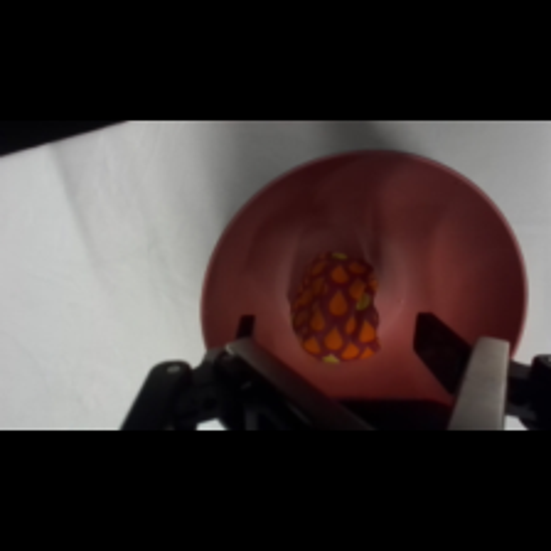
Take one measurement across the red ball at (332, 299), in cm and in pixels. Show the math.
Actual span ≈ 6.5 cm
Edges: (330, 252), (337, 362)
Span in the image = √((337 - 330)² + (362 - 252)²) = 110 px
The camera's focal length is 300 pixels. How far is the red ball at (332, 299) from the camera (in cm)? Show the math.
Depth = focal length · actual span / span in the image = 300 · 6.5 / 110 = 17.7 cm
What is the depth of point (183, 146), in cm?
19.9
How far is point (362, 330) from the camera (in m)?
0.17
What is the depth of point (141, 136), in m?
0.20
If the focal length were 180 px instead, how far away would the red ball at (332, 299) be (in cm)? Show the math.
Depth = focal length · actual span / span in the image = 180 · 6.5 / 110 = 10.6 cm
